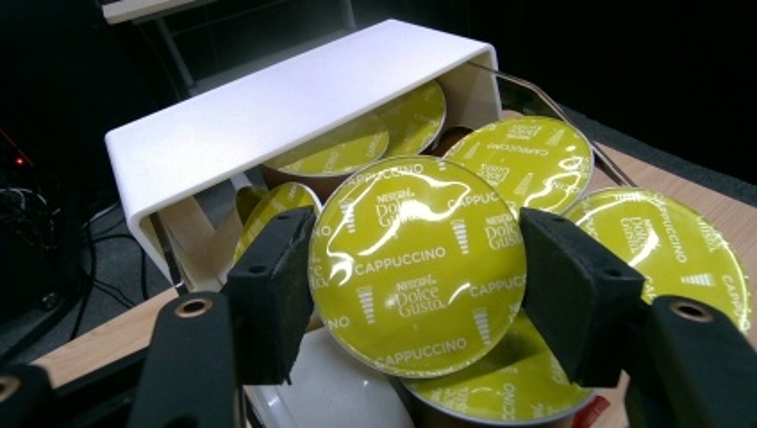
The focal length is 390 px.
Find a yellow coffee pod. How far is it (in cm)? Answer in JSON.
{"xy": [416, 268], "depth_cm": 7.9}
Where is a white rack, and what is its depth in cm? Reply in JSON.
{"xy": [193, 145], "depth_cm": 12.4}
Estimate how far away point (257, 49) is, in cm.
169.7
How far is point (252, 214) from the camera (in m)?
0.141
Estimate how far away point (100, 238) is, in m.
1.548
